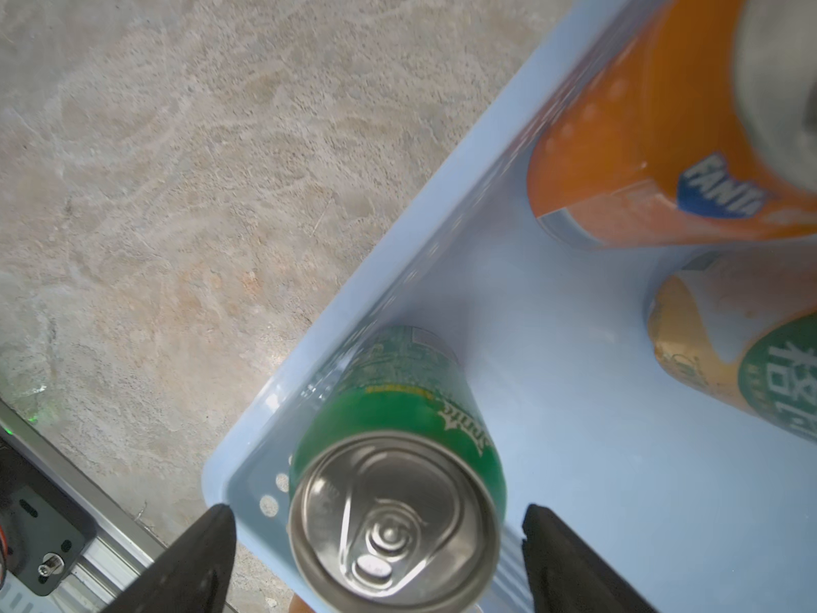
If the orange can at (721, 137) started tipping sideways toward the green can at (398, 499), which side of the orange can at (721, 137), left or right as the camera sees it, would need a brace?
Left.
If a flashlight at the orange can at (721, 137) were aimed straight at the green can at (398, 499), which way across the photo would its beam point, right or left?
Left.
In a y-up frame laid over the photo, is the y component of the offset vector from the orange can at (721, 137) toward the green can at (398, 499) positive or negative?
Negative.
